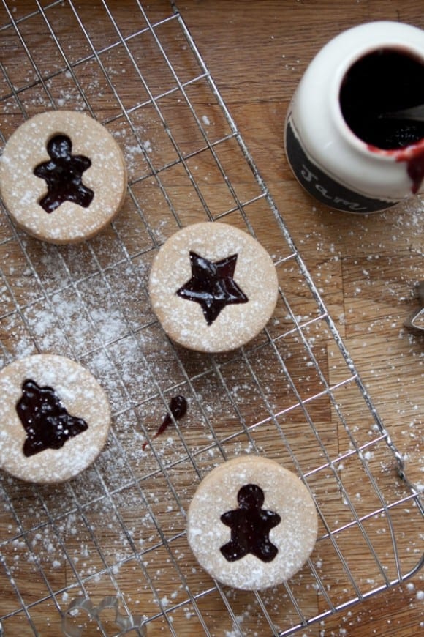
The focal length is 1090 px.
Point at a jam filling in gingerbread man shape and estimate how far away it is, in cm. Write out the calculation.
Location: (63, 176)
Opposite edges: (58, 135), (66, 200)
Size in pixels = sqrt((66 - 58)^2 + (200 - 135)^2) = 65 px
Real size: about 3.0 cm
Depth = focal length * real size / size in pixels = 1090 * 3.0 / 65 = 50.3 cm
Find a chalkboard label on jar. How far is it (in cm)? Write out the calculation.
Location: (324, 180)
Opposite edges: (285, 143), (365, 212)
Size in pixels = sqrt((365 - 285)^2 + (212 - 143)^2) = 106 px
Real size: about 4.7 cm
Depth = focal length * real size / size in pixels = 1090 * 4.7 / 106 = 48.3 cm
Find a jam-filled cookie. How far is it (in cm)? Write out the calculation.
Location: (251, 523)
Opposite edges: (241, 457), (262, 587)
Size in pixels = sqrt((262 - 241)^2 + (587 - 457)^2) = 132 px
Real size: about 5.9 cm
Depth = focal length * real size / size in pixels = 1090 * 5.9 / 132 = 48.7 cm
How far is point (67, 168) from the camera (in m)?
0.491
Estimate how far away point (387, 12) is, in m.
0.530
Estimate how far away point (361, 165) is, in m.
0.452
